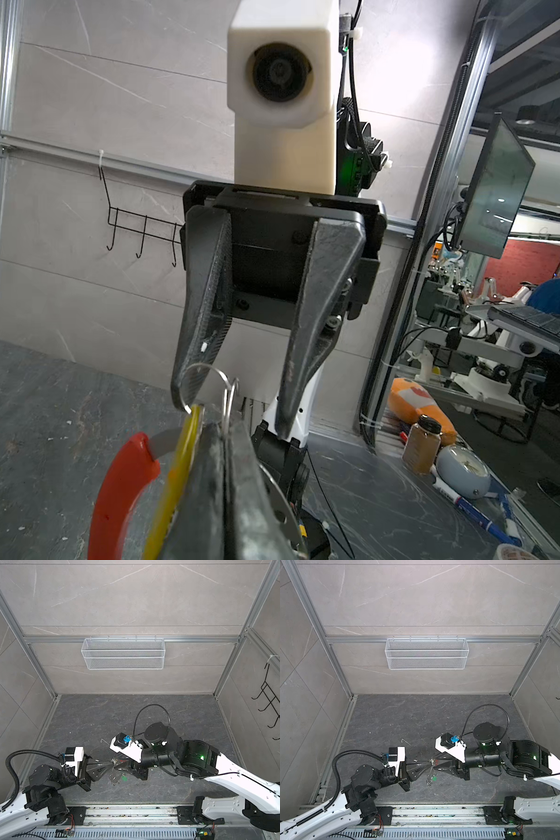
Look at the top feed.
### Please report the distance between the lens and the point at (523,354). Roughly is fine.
73 centimeters

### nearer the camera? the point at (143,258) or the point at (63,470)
The point at (63,470)

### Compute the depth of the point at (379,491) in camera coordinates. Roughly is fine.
65 centimeters

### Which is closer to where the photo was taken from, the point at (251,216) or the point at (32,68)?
The point at (251,216)

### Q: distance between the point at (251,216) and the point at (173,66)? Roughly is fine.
72 centimeters

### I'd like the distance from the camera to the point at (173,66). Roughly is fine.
67 centimeters

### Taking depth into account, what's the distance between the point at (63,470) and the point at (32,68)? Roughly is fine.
83 centimeters

